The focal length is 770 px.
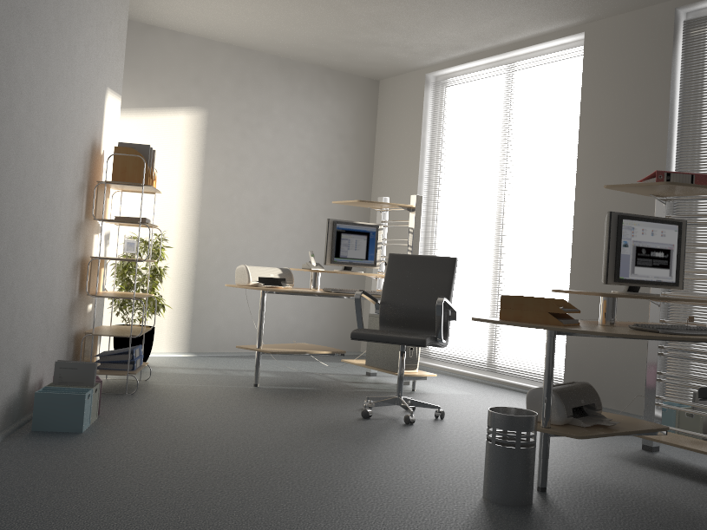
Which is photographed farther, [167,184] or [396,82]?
[396,82]

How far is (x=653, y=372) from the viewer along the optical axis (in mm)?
4394

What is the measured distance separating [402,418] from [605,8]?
3369 millimetres

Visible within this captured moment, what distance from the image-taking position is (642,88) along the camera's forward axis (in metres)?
5.55

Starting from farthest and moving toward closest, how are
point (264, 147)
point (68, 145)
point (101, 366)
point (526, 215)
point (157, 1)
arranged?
point (264, 147)
point (526, 215)
point (157, 1)
point (101, 366)
point (68, 145)

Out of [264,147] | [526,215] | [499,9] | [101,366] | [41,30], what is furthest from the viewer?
[264,147]

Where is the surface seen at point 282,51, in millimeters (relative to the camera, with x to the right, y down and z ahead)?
(-696, -2091, 7487)

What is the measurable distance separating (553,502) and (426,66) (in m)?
5.30

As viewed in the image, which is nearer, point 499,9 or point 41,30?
point 41,30

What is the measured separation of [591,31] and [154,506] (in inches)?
192

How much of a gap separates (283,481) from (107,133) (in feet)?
10.9

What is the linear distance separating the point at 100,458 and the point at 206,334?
388 cm

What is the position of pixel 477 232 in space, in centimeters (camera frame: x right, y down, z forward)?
(114, -29, 702)

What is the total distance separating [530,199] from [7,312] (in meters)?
4.43

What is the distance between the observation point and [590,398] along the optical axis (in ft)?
12.1

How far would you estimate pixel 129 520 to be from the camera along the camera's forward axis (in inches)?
106

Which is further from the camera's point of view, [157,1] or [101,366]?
[157,1]

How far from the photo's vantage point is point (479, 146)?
7.24 m

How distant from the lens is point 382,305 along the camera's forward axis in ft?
17.1

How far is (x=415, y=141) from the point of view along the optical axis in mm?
7766

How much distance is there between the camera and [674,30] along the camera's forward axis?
5366mm

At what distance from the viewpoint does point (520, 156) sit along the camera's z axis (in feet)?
22.3

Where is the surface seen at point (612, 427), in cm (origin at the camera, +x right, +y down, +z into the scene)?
(119, 74, 353)
